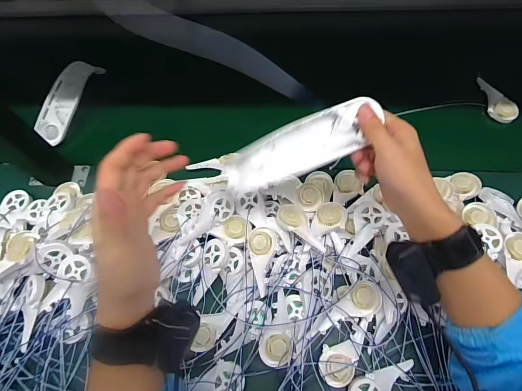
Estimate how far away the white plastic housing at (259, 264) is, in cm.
45.3
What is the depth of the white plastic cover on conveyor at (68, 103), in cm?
61.9
